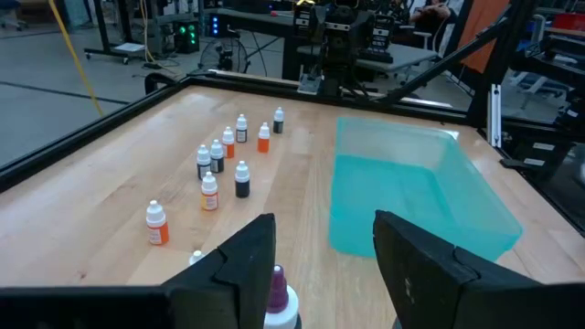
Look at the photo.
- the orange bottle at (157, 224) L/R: left
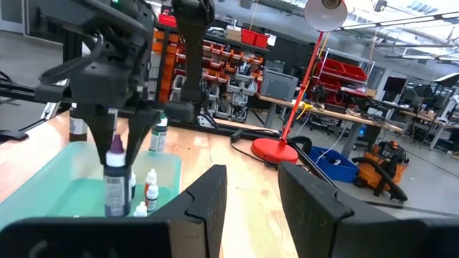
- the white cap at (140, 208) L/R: left
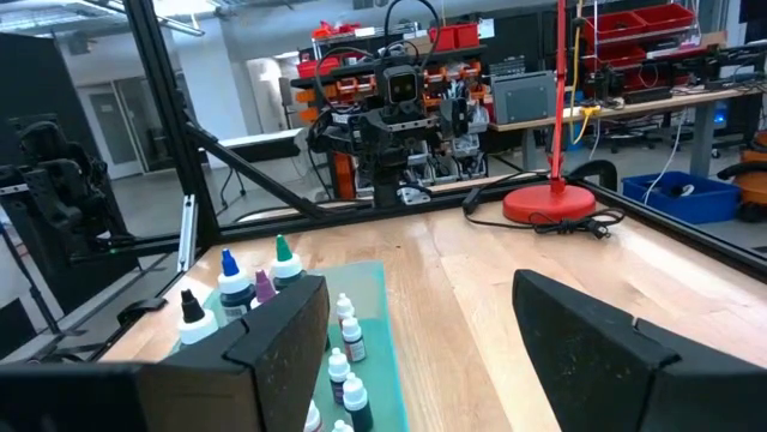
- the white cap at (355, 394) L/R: left
